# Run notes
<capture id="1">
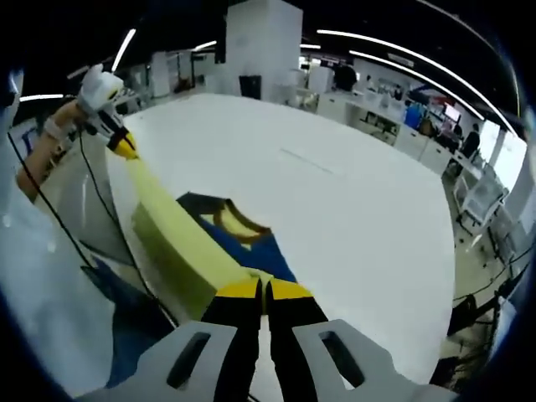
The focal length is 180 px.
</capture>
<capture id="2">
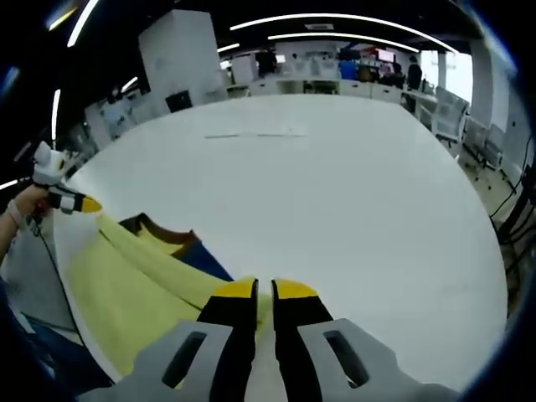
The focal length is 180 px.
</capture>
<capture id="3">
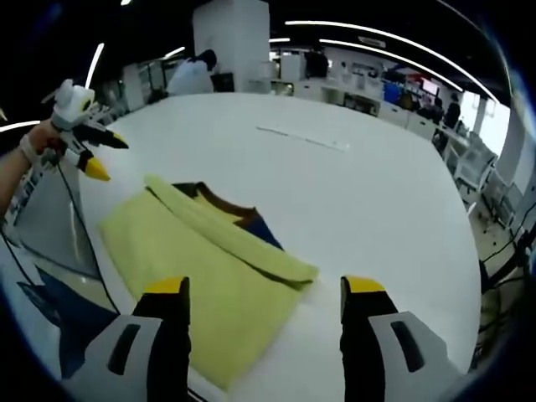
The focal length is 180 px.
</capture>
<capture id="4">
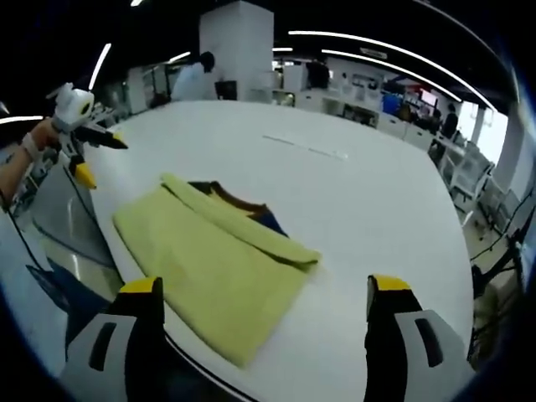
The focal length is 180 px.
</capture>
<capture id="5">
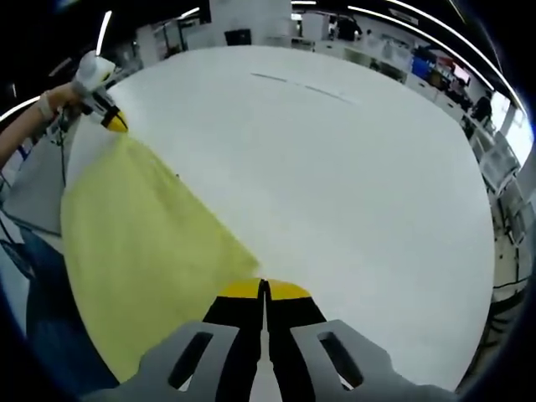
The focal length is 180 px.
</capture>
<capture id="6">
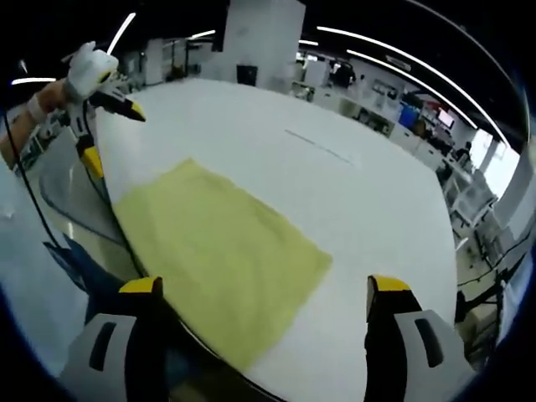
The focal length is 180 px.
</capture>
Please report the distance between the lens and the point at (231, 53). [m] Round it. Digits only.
2.4
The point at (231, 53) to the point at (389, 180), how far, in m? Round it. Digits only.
3.4
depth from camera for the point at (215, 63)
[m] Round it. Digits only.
2.6
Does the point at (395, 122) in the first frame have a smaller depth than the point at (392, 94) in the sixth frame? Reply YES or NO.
YES
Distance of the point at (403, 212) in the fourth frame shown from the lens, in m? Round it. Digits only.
0.3
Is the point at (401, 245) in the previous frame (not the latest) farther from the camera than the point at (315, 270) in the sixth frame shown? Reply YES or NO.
NO
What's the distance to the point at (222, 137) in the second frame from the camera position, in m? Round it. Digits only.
0.5
